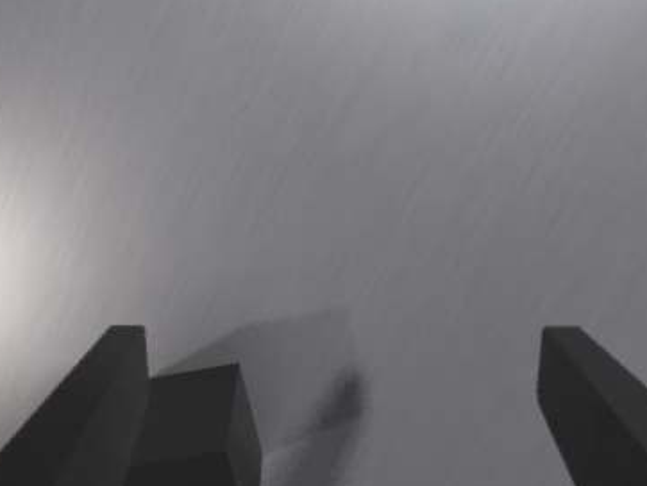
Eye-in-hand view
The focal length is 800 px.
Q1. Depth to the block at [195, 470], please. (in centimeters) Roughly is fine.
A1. 24 centimeters

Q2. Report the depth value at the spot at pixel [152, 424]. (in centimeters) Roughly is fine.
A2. 26 centimeters

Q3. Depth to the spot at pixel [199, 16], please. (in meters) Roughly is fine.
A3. 0.24 meters

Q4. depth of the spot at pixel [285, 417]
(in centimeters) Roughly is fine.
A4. 29 centimeters

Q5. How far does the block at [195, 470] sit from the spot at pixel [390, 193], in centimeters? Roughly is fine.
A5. 10 centimeters

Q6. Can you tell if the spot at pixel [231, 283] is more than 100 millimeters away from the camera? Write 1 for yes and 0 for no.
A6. 1

